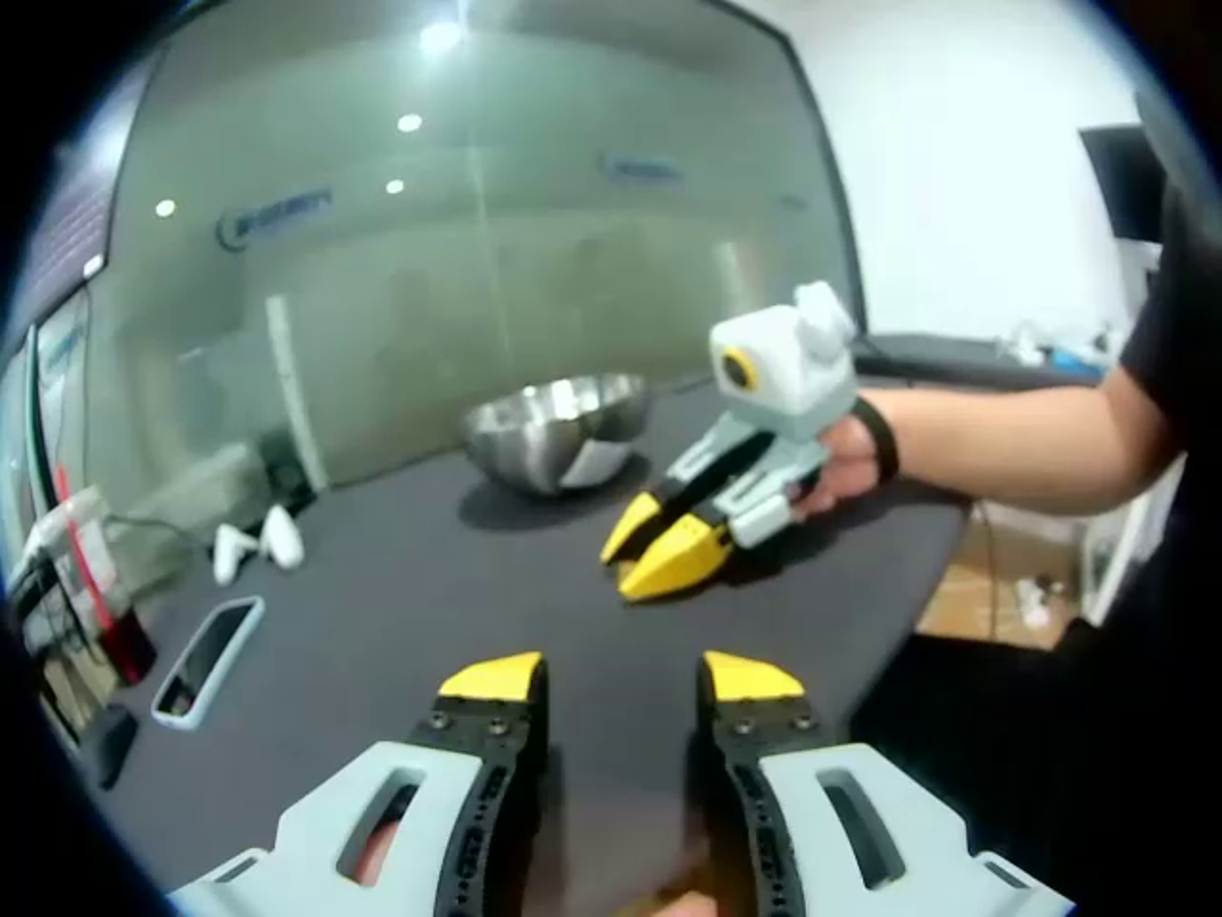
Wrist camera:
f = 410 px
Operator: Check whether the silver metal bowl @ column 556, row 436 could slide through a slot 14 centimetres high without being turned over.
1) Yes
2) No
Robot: 1
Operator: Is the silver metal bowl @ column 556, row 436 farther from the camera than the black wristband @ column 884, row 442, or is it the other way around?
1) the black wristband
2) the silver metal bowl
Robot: 2
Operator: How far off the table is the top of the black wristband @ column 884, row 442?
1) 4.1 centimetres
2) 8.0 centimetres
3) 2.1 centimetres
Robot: 2
